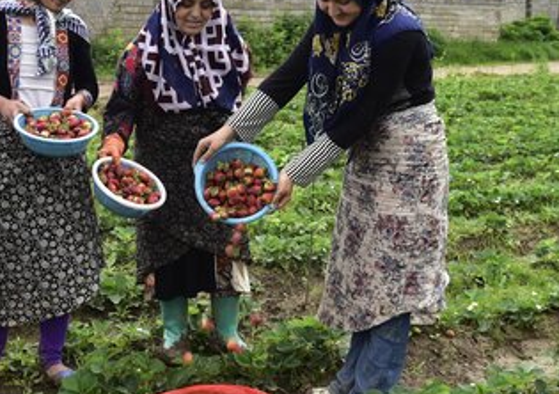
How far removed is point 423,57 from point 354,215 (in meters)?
0.67

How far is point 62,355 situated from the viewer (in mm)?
3585

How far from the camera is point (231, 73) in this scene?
11.1ft

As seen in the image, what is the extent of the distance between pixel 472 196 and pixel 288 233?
185cm

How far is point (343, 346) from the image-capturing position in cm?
370

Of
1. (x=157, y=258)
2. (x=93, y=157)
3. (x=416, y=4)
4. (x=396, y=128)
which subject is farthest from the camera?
(x=416, y=4)

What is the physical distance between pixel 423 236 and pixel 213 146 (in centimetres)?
93

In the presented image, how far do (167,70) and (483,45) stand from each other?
2047 centimetres

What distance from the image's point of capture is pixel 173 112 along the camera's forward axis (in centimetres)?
336

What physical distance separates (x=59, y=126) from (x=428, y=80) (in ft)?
4.77

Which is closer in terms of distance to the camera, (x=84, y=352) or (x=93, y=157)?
(x=84, y=352)

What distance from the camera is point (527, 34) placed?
2414 centimetres

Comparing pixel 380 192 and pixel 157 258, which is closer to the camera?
pixel 380 192

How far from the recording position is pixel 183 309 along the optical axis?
369 centimetres

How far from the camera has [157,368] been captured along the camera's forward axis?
3156mm

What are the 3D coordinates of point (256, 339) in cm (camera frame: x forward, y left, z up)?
(396, 13, -75)

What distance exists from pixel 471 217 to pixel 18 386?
410cm

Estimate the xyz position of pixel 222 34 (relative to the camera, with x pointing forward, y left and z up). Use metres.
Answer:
(3.30, 0.25, 0.72)

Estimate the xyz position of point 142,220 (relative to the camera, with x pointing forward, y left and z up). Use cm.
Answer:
(352, 65, -11)

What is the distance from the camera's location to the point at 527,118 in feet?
34.5

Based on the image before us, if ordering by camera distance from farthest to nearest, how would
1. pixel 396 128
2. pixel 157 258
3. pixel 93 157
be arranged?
pixel 93 157, pixel 157 258, pixel 396 128

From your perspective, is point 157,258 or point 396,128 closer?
point 396,128

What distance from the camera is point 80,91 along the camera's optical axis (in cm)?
336
